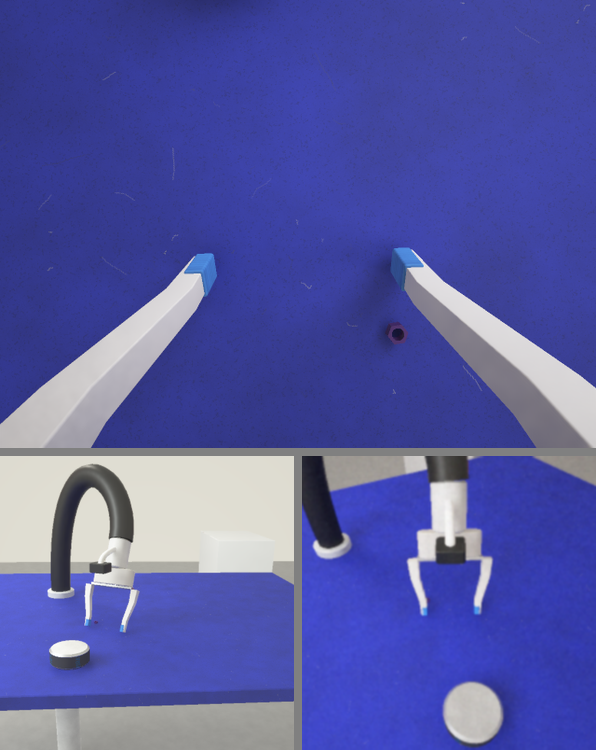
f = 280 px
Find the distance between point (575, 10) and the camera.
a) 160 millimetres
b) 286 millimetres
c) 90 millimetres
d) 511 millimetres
a
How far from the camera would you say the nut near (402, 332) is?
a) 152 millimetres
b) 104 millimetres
a
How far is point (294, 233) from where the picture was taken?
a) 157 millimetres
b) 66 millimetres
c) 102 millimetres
a
